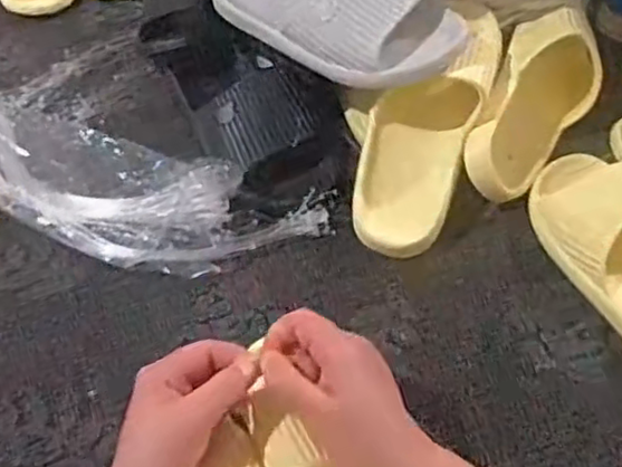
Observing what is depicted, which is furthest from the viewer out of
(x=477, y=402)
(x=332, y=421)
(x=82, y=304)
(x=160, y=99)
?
(x=160, y=99)

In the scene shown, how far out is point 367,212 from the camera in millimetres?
646

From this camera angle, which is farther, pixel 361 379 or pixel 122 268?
pixel 122 268

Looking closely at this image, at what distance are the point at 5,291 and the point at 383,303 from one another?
0.331 metres

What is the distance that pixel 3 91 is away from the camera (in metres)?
0.778

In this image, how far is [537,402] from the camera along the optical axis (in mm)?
562

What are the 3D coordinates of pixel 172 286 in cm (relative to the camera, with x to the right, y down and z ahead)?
(-12.0, 4.6, 63.8)

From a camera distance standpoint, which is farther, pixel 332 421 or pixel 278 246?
pixel 278 246

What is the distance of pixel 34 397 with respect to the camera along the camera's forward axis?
58.3 centimetres

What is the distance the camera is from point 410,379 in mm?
572

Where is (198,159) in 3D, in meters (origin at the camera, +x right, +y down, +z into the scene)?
(-0.110, -0.072, 0.710)

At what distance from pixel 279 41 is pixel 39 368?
1.151 ft

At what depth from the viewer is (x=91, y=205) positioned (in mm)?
684

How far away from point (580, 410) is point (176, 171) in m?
0.407

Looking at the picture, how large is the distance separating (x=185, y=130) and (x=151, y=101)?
0.065m

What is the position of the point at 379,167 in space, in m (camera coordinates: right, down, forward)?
(0.061, -0.059, 0.650)

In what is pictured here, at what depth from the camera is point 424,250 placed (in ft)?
2.096

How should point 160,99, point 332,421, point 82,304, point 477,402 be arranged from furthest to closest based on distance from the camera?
point 160,99, point 82,304, point 477,402, point 332,421

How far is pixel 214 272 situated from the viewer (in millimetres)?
646

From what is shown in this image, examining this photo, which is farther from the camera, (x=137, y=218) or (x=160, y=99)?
(x=160, y=99)

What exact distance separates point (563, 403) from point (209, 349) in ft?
0.880

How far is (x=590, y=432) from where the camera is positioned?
54.4 centimetres

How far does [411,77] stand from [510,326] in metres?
0.225
